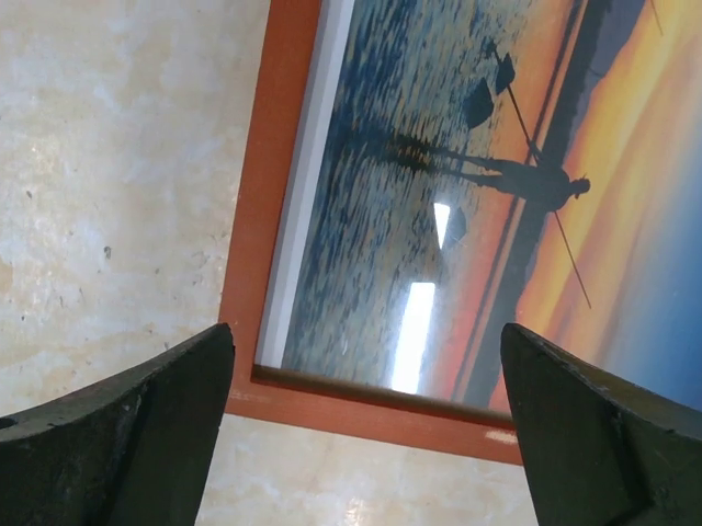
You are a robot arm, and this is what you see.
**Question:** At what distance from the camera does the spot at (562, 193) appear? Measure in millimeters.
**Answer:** 232 millimeters

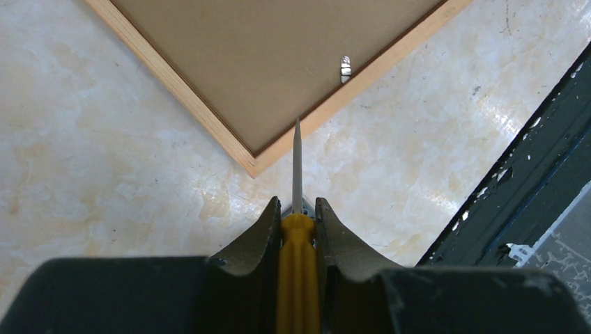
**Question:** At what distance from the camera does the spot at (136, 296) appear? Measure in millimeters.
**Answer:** 32 millimeters

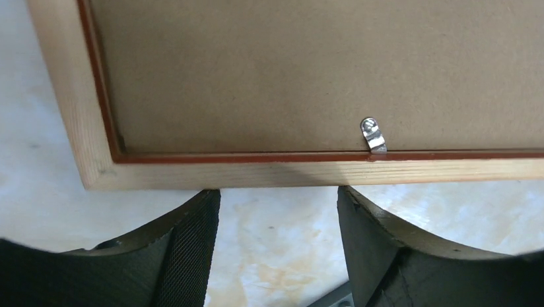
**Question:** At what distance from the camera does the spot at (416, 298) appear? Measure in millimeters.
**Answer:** 61 millimeters

